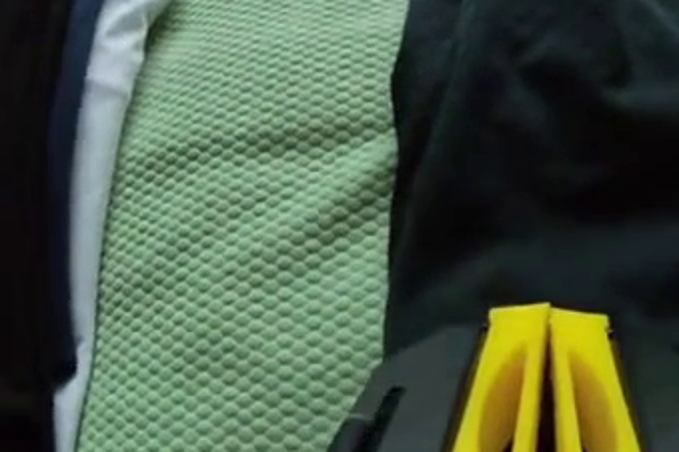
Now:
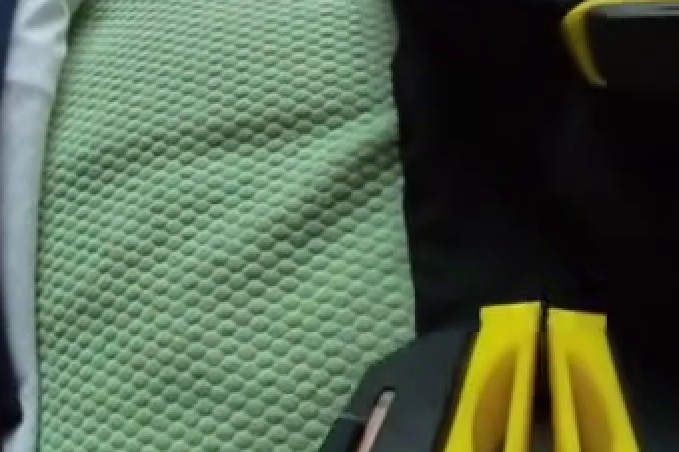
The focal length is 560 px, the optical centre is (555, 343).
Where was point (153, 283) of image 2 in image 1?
[199, 267]
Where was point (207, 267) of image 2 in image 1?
[245, 256]
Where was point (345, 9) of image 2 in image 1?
[390, 31]
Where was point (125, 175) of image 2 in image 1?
[184, 171]
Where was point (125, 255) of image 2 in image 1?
[178, 240]
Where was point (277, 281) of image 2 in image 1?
[304, 273]
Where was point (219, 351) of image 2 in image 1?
[247, 330]
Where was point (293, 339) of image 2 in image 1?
[312, 325]
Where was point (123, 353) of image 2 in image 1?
[167, 324]
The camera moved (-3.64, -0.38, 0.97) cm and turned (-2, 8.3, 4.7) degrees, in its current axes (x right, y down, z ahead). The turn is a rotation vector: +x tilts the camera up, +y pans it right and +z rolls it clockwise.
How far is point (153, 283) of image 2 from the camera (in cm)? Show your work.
In image 1: (199, 267)
Lens distortion: too large to triangulate
Depth ≈ 18.8 cm
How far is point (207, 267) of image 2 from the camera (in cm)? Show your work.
In image 1: (245, 256)
Lens distortion: too large to triangulate
Depth ≈ 19.4 cm
